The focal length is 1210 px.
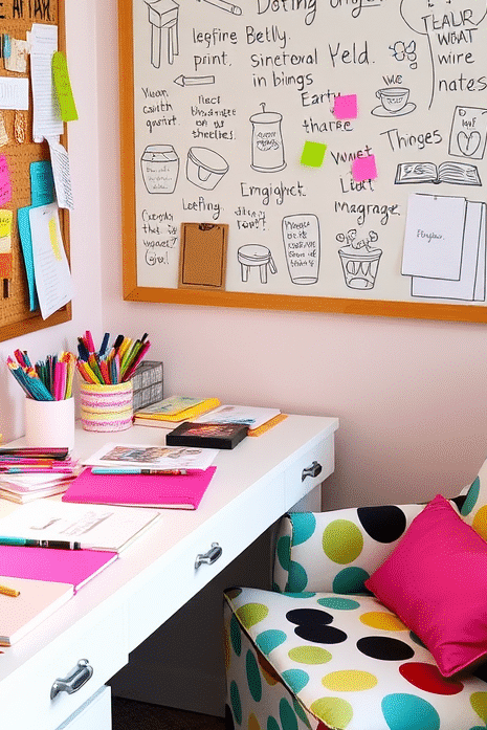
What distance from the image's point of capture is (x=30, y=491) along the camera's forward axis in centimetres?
220

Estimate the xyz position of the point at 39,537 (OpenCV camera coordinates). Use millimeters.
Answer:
(-326, 274, 1941)

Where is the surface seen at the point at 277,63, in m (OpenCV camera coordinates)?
(0.08, -0.68, 2.71)

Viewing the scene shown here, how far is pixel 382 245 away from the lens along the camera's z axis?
8.89 ft

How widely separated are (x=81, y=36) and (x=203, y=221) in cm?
53

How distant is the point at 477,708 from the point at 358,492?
0.82 metres

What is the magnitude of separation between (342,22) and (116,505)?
120 centimetres

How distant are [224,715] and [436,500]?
0.75 metres

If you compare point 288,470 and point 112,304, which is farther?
point 112,304

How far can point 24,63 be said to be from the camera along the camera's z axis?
256cm

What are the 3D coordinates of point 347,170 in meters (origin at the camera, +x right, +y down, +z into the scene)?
(0.23, -0.44, 2.70)

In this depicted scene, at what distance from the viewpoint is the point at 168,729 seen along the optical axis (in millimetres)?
2941

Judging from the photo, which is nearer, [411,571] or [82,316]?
[411,571]

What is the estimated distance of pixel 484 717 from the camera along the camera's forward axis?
6.83 feet

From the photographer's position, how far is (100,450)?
2497mm

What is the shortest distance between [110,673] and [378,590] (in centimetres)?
80

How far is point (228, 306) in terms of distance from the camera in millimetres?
2880

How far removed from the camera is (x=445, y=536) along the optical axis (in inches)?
94.1

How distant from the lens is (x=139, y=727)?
2.95m

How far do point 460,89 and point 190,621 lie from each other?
1413mm

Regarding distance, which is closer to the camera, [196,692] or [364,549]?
[364,549]
